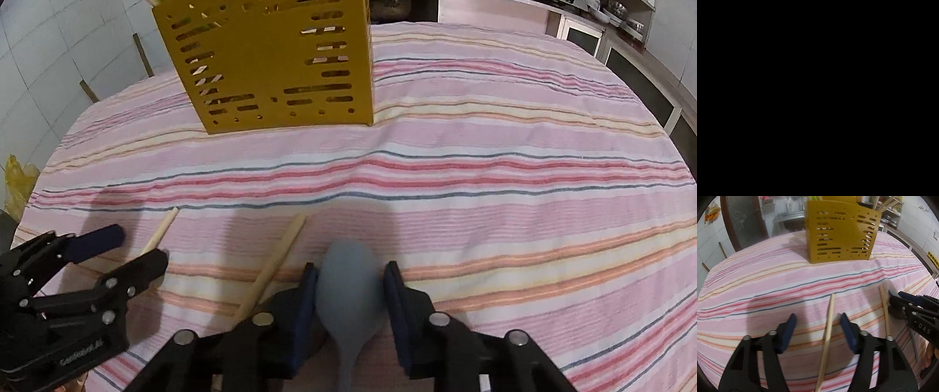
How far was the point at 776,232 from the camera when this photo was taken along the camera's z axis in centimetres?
111.0

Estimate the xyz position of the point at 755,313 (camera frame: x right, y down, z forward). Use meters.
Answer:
(-0.099, 0.034, 0.122)

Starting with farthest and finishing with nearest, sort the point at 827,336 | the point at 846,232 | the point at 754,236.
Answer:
the point at 754,236, the point at 846,232, the point at 827,336

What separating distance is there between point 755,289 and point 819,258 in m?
0.14

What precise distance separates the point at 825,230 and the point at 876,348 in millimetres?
178

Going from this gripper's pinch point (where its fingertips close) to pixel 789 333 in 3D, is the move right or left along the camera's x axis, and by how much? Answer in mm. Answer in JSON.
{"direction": "left", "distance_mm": 29}

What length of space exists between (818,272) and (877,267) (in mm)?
139

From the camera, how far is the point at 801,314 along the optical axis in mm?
126

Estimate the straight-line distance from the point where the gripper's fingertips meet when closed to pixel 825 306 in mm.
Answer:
18

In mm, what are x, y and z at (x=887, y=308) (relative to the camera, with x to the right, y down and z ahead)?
(118, 28, 125)

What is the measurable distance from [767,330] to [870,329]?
147 millimetres

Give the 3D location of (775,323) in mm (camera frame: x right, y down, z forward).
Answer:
(-60, 44, 116)

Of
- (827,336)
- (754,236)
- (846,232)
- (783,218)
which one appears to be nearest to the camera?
(827,336)

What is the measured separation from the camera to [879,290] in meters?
0.15

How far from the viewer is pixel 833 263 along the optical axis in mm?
186

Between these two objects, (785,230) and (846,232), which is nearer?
(846,232)

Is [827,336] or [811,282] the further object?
[811,282]

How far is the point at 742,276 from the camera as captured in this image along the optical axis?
168 mm

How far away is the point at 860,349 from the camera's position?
2.37 inches

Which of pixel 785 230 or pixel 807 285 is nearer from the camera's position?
pixel 807 285

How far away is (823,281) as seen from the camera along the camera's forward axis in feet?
0.52

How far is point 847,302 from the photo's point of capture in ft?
0.44

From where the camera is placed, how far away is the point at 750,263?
193 mm

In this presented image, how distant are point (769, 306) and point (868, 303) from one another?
15.7 centimetres

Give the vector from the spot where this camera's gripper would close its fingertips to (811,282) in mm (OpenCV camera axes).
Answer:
(-11, -51, 26)

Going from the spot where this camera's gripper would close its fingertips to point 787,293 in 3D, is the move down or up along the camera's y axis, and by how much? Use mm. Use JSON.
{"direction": "up", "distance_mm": 33}

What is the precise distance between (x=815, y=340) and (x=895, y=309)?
0.467 ft
